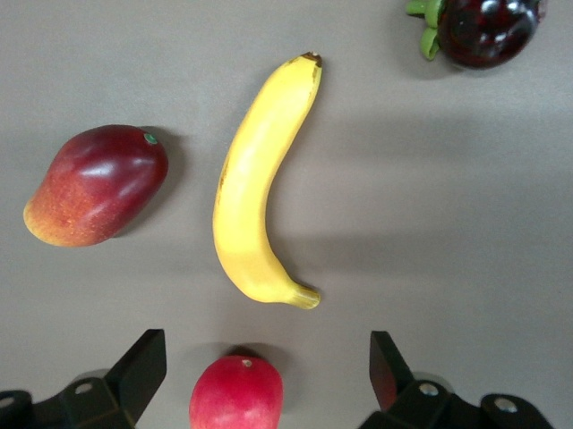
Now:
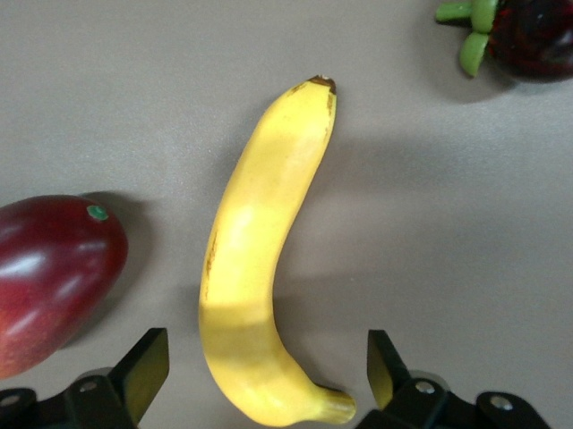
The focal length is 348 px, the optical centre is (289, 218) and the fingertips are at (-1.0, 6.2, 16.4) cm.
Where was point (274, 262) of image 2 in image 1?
[267, 184]
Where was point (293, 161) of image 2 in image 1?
[285, 113]
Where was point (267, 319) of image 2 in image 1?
[260, 224]
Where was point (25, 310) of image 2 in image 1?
[104, 197]
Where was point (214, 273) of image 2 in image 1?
[225, 186]
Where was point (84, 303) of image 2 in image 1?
[139, 199]
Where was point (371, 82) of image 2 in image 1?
[352, 58]
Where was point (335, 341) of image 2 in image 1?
[310, 252]
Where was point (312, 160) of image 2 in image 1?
[299, 114]
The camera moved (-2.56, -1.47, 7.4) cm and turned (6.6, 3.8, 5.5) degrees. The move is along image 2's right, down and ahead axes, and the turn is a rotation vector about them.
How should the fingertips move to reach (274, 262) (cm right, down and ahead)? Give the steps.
In image 1: (267, 184)
Lens distortion: small
Without the rotation = (267, 184) rotated by (-6.6, -3.8, -5.5) degrees = (243, 227)
Shift in y = 227 − 262 = -35 px
Pixels from centre = 227 − 218 = 9 px
Depth = (focal length × move down − pixels from centre × move ahead) / shift = (348 × (-1.47) − 9 × 7.4) / (-35) = (-511.56 − 66.6) / (-35) = -578.16 / (-35) = 16.5 cm
Right of the camera = (x − centre x) × depth / focal length = (274 − 289) × 16.5 / 348 = -0.7 cm
Down from the camera = (y − centre y) × depth / focal length = (262 − 218) × 16.5 / 348 = 2.1 cm
Offset = (right, down, depth) − fingertips = (-0.7, 2.1, 16.5) − (-1.0, 6.2, 16.4) = (0.3, -4.1, 0.1) cm
Would the fingertips close on that exact spot? no
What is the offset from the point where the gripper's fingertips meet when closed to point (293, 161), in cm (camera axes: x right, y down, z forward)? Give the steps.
In image 1: (285, 113)
Lens distortion: small
Without the rotation = (285, 113) rotated by (-6.6, -3.8, -5.5) degrees = (254, 157)
Shift in x = 254 − 293 = -39 px
Pixels from centre = 254 − 289 = -35 px
Depth = (focal length × move right − pixels from centre × move ahead) / shift = (348 × (-2.56) − (-35) × 7.4) / (-39) = (-890.88 − (-259)) / (-39) = -631.88 / (-39) = 16.2 cm
Right of the camera = (x − centre x) × depth / focal length = (293 − 289) × 16.2 / 348 = 0.2 cm
Down from the camera = (y − centre y) × depth / focal length = (161 − 218) × 16.2 / 348 = -2.7 cm
Offset = (right, down, depth) − fingertips = (0.2, -2.7, 16.2) − (-1.0, 6.2, 16.4) = (1.2, -8.9, -0.2) cm
Would the fingertips close on that exact spot? no
